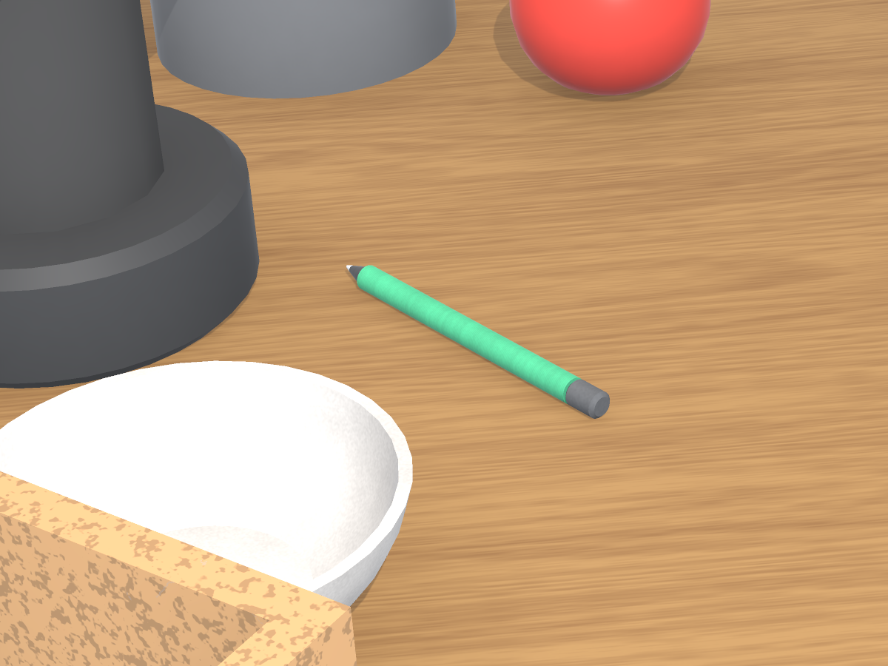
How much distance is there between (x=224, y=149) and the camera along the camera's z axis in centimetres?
59.9

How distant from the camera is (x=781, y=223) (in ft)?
2.023

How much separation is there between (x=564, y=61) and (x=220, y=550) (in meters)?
0.237

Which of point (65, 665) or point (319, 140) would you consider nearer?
point (65, 665)

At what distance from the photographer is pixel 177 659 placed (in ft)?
1.239

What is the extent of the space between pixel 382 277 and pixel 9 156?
4.09 inches

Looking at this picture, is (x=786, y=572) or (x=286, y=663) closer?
(x=286, y=663)

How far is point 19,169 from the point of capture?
0.555 meters

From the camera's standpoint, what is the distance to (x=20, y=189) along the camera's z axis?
55.8 centimetres

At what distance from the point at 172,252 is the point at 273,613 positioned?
215mm

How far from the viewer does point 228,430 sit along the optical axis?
507 mm

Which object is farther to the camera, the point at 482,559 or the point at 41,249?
the point at 41,249

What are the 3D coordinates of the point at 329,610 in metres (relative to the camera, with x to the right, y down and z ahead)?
(-0.019, 0.045, 0.359)

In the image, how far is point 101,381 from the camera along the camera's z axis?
1.651 ft

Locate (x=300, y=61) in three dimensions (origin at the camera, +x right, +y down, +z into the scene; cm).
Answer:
(-4.6, -8.6, 70.2)

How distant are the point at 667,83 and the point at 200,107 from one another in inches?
5.88

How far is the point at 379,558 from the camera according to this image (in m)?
0.449

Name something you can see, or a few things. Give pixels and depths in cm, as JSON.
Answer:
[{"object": "pen", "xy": [483, 341], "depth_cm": 56.0}]
